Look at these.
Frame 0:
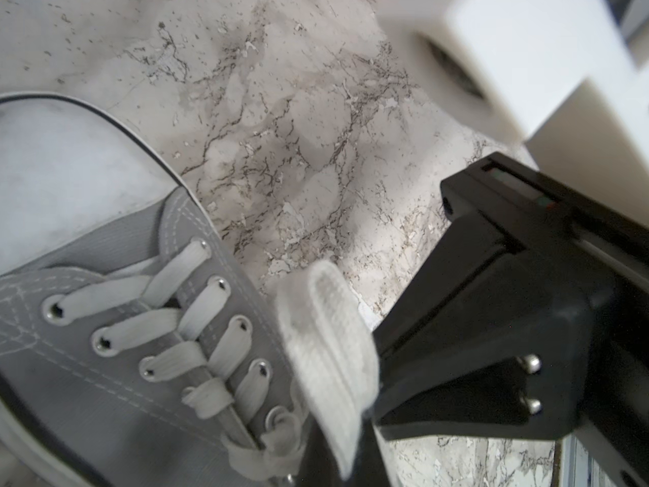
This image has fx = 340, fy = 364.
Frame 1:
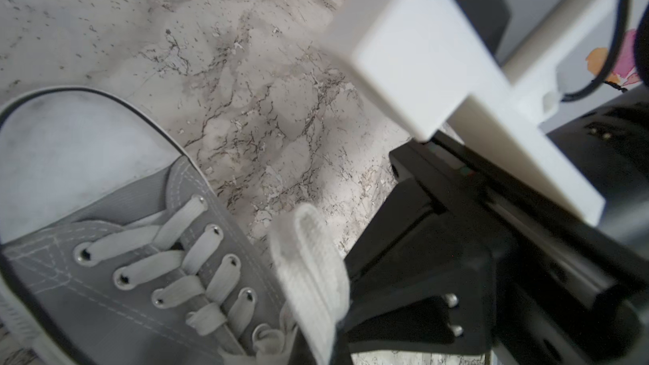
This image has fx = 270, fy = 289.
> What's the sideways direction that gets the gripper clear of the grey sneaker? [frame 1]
right
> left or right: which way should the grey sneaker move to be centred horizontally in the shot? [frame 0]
right
